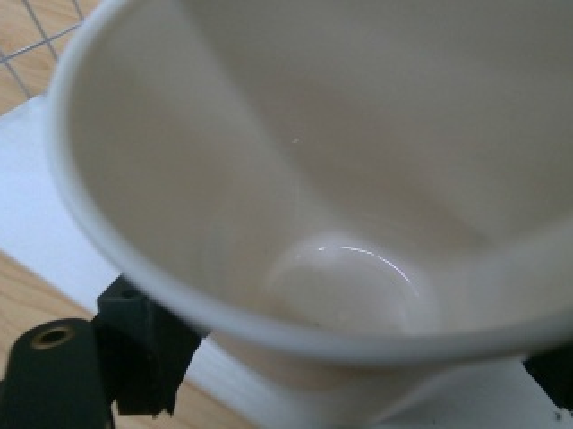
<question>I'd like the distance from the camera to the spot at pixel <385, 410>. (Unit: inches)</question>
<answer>4.6 in</answer>
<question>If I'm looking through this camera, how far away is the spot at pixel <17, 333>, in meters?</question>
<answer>0.153 m</answer>
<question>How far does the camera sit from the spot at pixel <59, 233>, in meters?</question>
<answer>0.163 m</answer>
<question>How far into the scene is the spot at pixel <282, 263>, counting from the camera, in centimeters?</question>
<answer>13.6 cm</answer>
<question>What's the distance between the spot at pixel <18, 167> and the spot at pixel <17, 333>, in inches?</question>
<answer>3.1 in</answer>
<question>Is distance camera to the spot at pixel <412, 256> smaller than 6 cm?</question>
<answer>No</answer>
